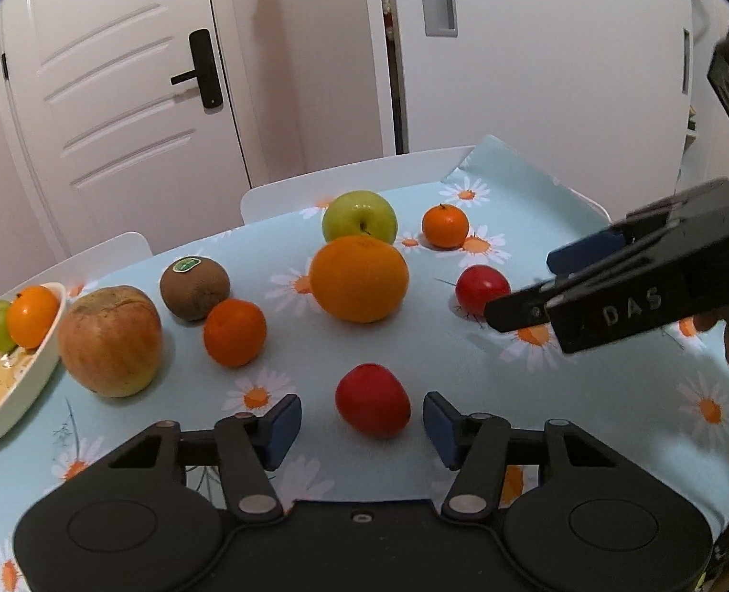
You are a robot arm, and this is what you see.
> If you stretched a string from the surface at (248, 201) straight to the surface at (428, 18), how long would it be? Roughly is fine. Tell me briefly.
roughly 31 centimeters
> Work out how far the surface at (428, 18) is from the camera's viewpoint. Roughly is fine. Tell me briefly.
It's 33 centimeters away.
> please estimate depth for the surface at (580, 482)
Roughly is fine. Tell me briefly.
The camera is 6 centimeters from the surface at (580, 482).
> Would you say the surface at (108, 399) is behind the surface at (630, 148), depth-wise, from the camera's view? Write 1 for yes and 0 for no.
0
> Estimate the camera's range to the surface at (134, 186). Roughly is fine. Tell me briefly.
The depth is 100 centimeters.
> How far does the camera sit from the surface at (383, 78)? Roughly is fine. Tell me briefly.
37 centimeters.
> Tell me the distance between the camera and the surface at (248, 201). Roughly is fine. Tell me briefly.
33 centimeters from the camera.
